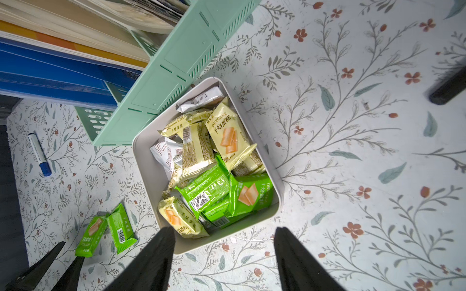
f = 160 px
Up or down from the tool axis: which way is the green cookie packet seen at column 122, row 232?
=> down
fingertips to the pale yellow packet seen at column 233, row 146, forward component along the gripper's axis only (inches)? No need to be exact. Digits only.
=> 5
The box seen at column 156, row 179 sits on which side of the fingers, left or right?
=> left
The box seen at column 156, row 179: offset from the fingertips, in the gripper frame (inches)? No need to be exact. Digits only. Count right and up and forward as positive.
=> (-5, -4, 6)
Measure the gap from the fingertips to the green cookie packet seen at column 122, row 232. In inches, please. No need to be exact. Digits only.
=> 14
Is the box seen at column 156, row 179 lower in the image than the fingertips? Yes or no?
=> no
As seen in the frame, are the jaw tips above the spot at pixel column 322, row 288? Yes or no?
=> yes
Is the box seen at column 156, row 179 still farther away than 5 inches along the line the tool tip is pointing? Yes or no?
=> yes
